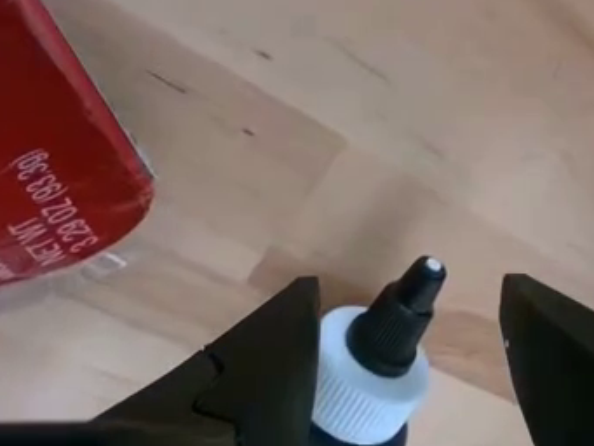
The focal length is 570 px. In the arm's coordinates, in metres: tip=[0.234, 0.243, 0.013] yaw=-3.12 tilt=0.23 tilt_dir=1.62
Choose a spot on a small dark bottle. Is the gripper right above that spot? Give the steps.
Small dark bottle: at (371, 385)
Spot straight below the gripper: (425, 306)
Offset right in the image ≈ -0.010 m
Offset up in the image ≈ -0.014 m
Image right, in the arm's axes = (cos(yaw), sin(yaw)) = (cos(-3.12), sin(-3.12)) = (-1.000, -0.022)
Image up, in the arm's axes = (-sin(yaw), cos(yaw)) = (0.022, -1.000)
Move = offset right × image right + offset up × image up = -0.010 × (-1.000, -0.022) + (-0.014) × (0.022, -1.000) = (0.010, 0.014) m
Goal = tip + move = (0.234, 0.243) + (0.010, 0.014) = (0.244, 0.257) m
Distance to move = √(0.010² + 0.014²) = 0.017 m
Lined up (within 0.02 m)? 0.017 < 0.02, so yes
